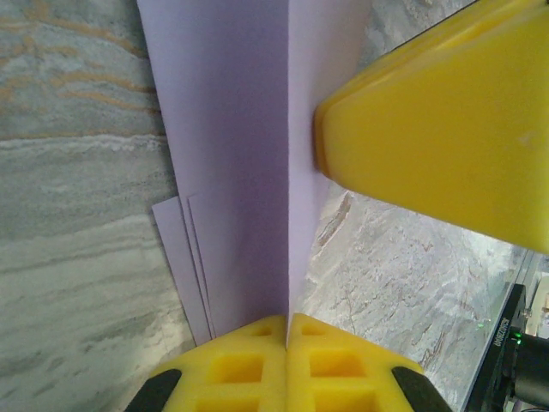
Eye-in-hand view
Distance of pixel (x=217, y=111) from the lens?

Approximately 3.0 in.

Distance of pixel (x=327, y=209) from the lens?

Approximately 4.5 in.

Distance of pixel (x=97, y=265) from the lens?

Approximately 2.5 in.

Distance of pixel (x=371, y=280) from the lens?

Approximately 5.5 in.

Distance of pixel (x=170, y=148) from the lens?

Approximately 2.8 in.

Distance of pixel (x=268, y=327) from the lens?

Approximately 3.2 in.

